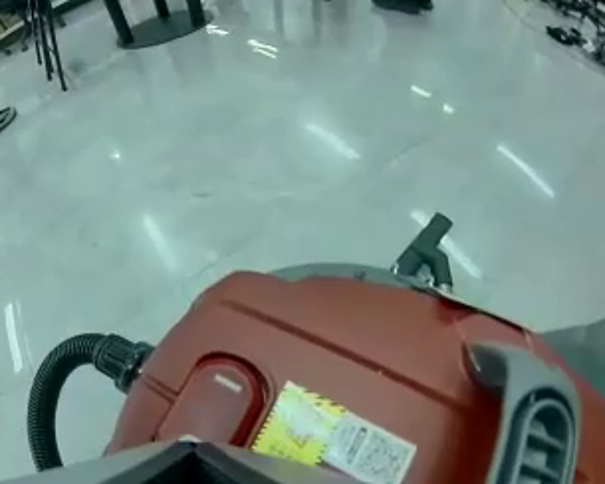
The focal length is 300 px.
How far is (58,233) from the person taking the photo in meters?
0.64

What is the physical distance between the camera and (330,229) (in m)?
0.69

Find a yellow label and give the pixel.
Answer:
(298, 423)

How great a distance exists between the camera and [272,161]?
0.80 metres

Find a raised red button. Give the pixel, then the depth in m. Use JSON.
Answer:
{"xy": [233, 385], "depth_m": 0.110}

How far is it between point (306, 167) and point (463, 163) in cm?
44.1

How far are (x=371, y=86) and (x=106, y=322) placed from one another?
1.09 metres

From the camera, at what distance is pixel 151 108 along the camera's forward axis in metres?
0.97

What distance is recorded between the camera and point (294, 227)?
2.252ft

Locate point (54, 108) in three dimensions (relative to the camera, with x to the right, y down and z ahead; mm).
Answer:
(-1057, -680, 1031)

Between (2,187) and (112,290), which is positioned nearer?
(112,290)

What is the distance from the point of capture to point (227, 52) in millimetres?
1202

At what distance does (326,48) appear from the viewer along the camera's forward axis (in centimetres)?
121.7

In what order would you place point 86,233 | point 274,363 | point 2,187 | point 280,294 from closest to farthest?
point 274,363 < point 280,294 < point 86,233 < point 2,187

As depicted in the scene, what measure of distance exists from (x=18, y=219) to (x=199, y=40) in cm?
117.0

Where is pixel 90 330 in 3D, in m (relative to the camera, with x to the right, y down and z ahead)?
(-0.442, 0.181, 0.507)

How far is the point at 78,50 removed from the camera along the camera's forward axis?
1.43m

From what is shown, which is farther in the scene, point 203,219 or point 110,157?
point 110,157

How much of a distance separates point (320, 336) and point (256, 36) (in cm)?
154.1
